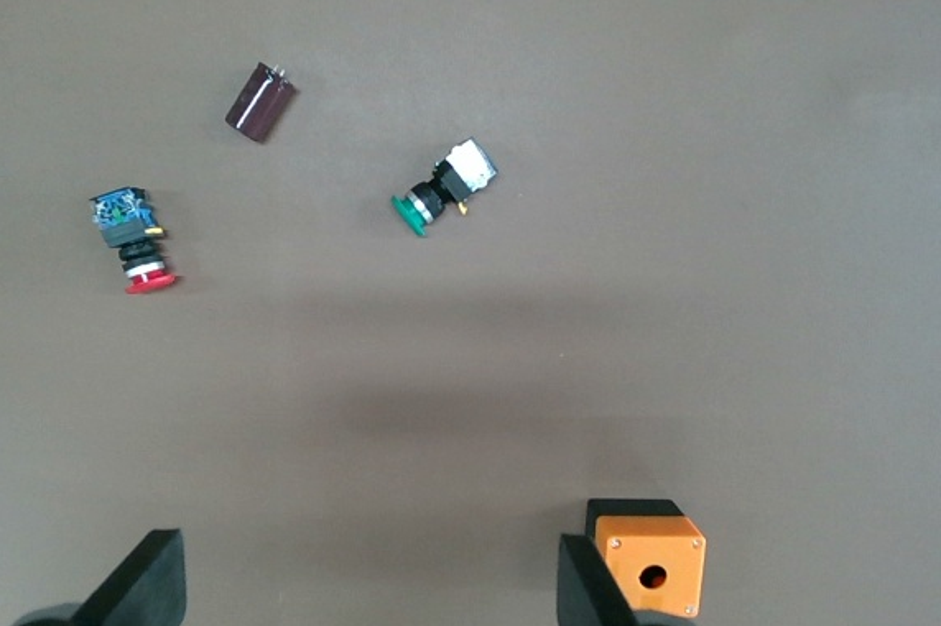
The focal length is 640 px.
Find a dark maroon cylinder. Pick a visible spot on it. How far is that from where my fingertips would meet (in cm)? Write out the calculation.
Where the fingertips would meet: at (376, 547), depth ≈ 16.4 cm
Dark maroon cylinder: at (259, 107), depth ≈ 47.3 cm
Forward = object depth - fingertip depth = 47.3 - 16.4 = 30.9 cm
Right of the fingertips ≈ -10.8 cm
Down from the fingertips ≈ -21.6 cm
Distance = √(forward² + right² + down²) = √(30.9² + (-10.8)² + (-21.6)²) = 39.2 cm
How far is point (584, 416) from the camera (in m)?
0.537
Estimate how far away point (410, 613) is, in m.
0.574
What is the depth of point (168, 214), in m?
0.506
